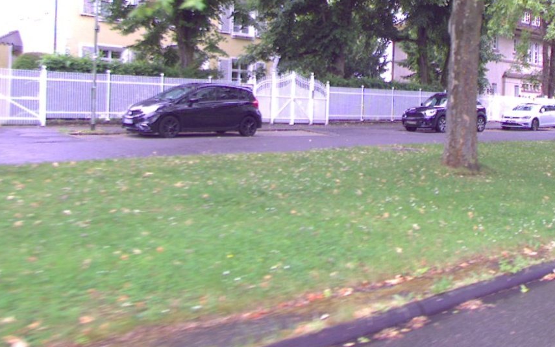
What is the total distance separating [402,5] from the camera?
124ft

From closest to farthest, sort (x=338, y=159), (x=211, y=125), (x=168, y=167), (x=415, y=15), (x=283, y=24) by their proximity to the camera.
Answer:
1. (x=168, y=167)
2. (x=338, y=159)
3. (x=211, y=125)
4. (x=283, y=24)
5. (x=415, y=15)

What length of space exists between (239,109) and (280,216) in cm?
1222

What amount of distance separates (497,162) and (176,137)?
874 cm

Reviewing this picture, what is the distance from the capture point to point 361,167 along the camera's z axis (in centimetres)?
1043

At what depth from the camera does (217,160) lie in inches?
417

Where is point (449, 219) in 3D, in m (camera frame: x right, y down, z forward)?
(2.08, 0.54, 7.64)

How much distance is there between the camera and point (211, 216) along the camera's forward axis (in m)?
7.04

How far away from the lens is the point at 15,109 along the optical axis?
2056cm

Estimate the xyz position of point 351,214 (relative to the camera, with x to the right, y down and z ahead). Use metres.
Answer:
(0.88, 0.45, 7.52)

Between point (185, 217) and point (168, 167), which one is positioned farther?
point (168, 167)

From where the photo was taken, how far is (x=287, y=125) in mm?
24815

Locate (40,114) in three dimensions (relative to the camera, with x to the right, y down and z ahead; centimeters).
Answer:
(-725, -180, 2109)

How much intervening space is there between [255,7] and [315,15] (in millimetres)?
3121

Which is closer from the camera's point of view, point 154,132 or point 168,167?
point 168,167

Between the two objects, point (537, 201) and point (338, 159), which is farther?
point (338, 159)

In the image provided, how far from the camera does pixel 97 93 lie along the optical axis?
22.2 meters

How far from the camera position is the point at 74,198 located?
7.54 metres

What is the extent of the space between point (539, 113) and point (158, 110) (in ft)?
65.7

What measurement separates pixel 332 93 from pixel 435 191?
19804 millimetres

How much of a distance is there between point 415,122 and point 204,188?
60.8ft

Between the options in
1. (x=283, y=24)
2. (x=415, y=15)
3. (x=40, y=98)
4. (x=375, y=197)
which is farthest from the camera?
(x=415, y=15)

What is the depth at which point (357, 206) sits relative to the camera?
317 inches
